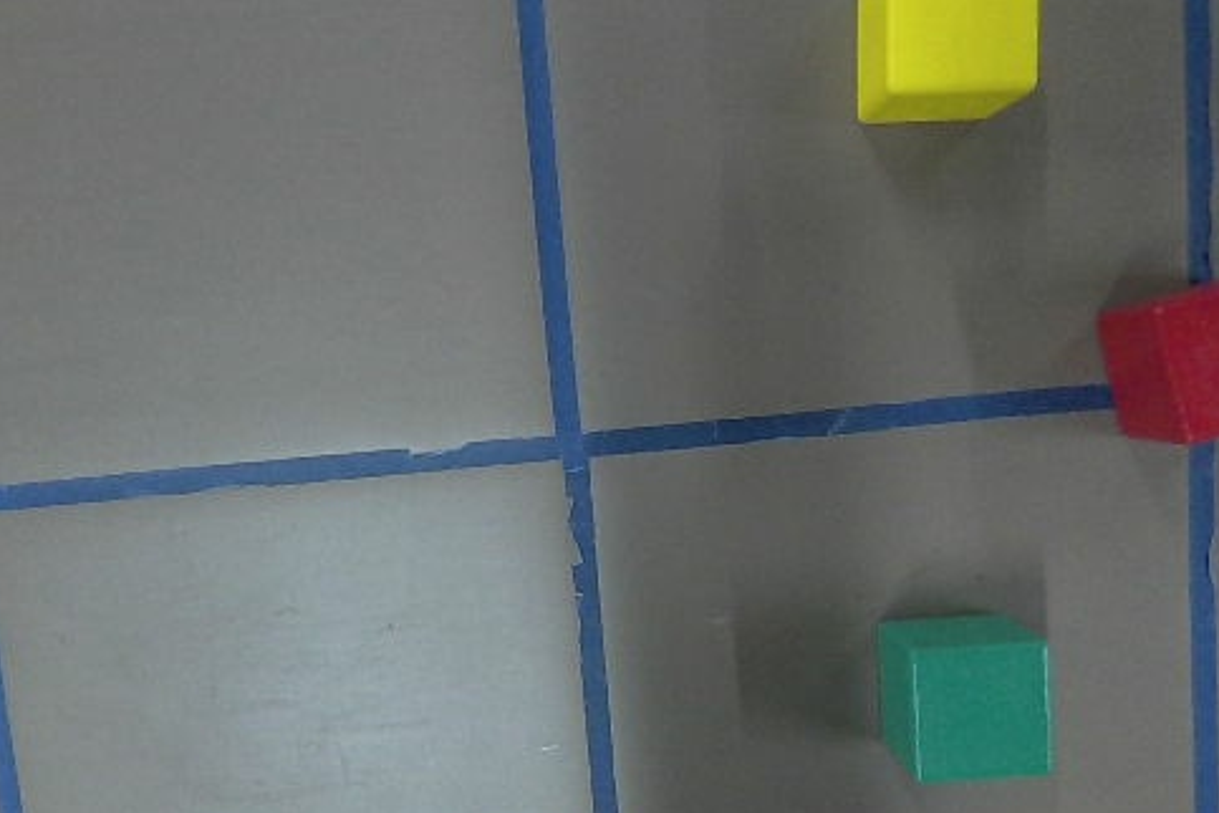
- At what distance from the camera does the green block at column 962, row 675 appear? Answer in a sentence.
- Measured from the camera, the green block at column 962, row 675 is 41.1 cm away.
- Between the yellow block at column 947, row 3 and the green block at column 962, row 675, what's the distance? Answer in a sentence.
- Taking depth into account, the yellow block at column 947, row 3 and the green block at column 962, row 675 are 22.6 cm apart.
- I'm about to grab the green block at column 962, row 675. How wide is it? Answer in a sentence.
- The span of the green block at column 962, row 675 from edge to edge is 6.0 cm.
- Work out how far the yellow block at column 947, row 3 is from the camera's viewpoint. Answer in a sentence.
- Along the camera's viewing axis, the yellow block at column 947, row 3 is 38.2 cm out.
